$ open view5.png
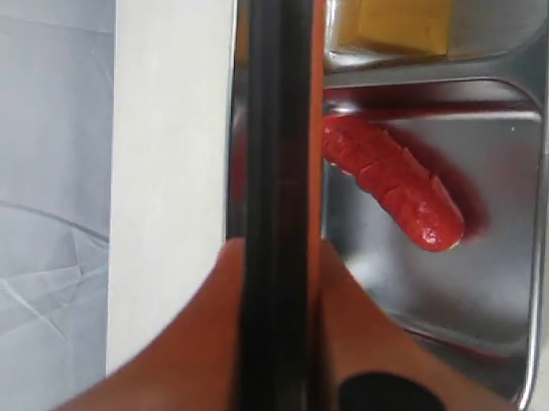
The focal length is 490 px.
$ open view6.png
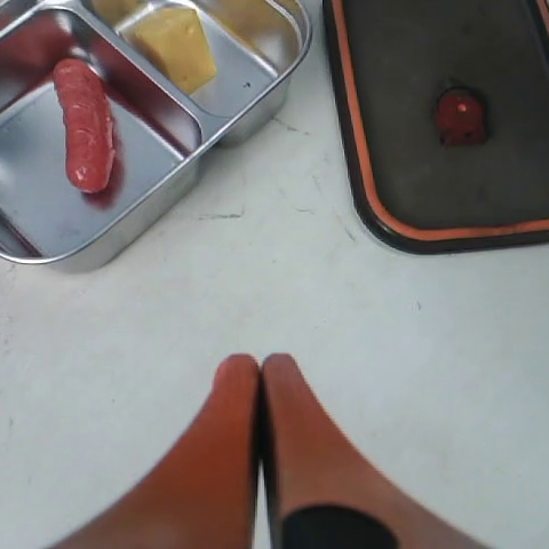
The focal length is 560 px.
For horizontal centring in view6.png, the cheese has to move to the right.
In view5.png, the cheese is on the right.
